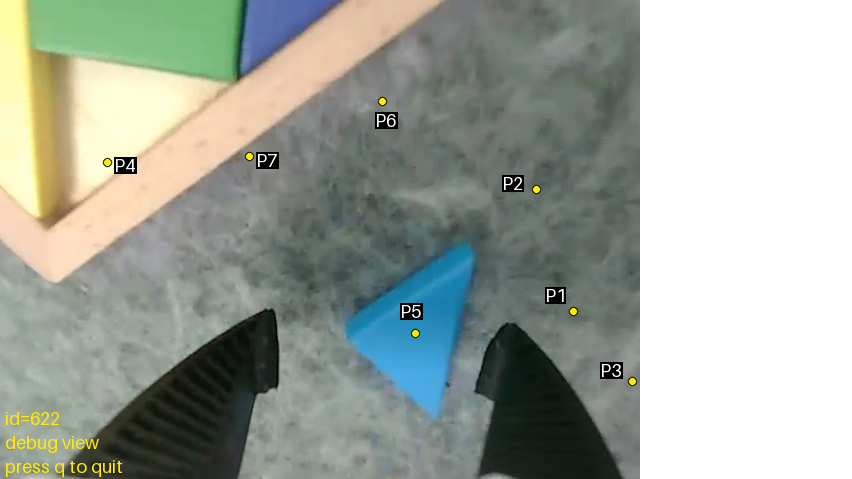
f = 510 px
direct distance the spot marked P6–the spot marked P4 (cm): 6.0
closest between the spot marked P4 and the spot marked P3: spot marked P4
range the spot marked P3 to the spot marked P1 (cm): 3.0
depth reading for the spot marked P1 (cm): 12.8
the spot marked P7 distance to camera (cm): 11.1
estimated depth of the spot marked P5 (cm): 12.2
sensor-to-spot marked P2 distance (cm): 11.6
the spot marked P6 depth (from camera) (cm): 10.6
